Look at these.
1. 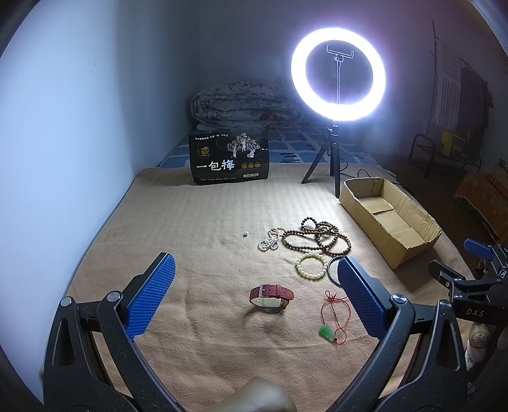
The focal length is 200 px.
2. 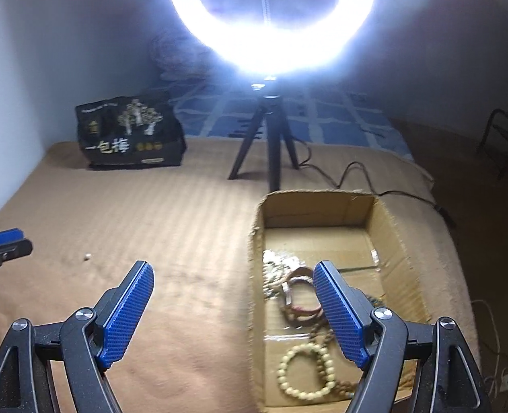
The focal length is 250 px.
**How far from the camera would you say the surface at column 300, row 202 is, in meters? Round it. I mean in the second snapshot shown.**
0.33 m

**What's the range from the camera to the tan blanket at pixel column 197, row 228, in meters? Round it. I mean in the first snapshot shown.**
0.42 m

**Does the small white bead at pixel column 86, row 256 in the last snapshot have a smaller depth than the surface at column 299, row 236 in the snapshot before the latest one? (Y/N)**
Y

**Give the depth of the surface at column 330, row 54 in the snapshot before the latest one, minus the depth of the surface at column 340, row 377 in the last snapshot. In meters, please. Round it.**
0.16 m

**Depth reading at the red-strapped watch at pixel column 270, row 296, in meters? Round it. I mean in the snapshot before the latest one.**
0.24 m

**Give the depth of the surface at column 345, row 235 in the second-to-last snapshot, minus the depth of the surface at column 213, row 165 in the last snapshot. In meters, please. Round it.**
-0.08 m

